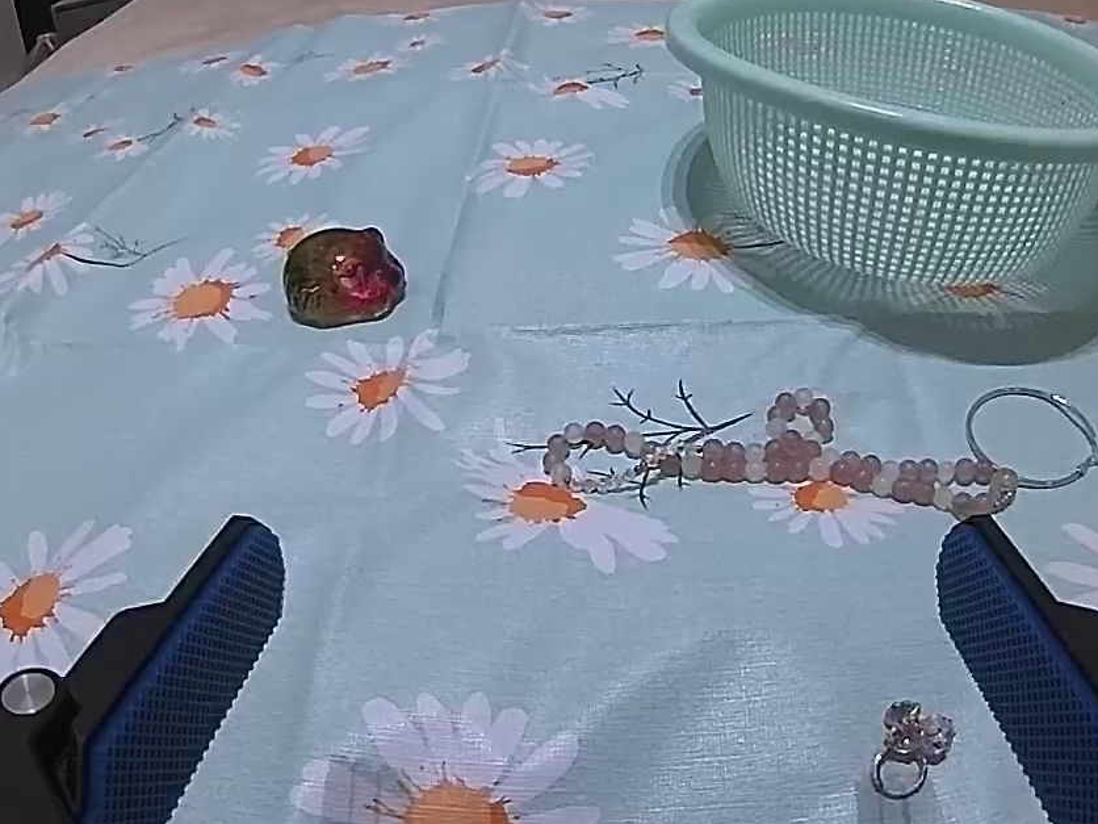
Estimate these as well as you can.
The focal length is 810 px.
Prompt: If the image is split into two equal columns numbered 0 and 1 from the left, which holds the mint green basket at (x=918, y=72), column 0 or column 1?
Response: column 1

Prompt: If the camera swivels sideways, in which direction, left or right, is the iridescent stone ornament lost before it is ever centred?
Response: right

